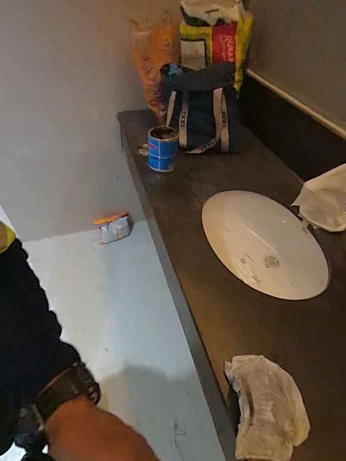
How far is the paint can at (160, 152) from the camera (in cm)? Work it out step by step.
Opposite edges: (162, 126), (162, 172)
True size ≈ 16.7 cm
Size in the image = 172 − 126 = 46 px
Focal length ≈ 260 px
Depth = focal length × true size ÷ size in the image = 260 × 16.7 ÷ 46 = 94.4 cm
